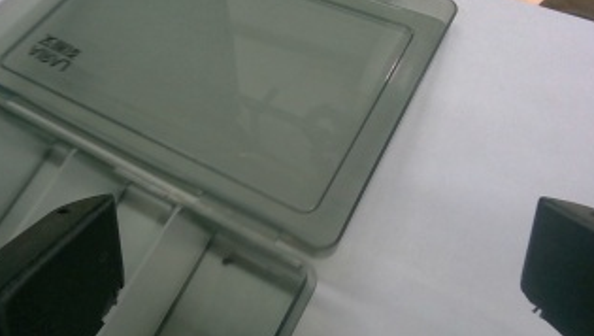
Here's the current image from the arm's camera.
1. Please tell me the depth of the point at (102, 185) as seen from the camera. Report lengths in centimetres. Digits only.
16.6
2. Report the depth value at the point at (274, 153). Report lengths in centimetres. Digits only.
18.5
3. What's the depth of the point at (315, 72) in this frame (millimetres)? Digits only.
199
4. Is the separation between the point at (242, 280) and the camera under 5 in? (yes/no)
no
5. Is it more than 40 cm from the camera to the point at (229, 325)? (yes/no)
no
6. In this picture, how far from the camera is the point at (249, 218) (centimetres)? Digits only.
17.0
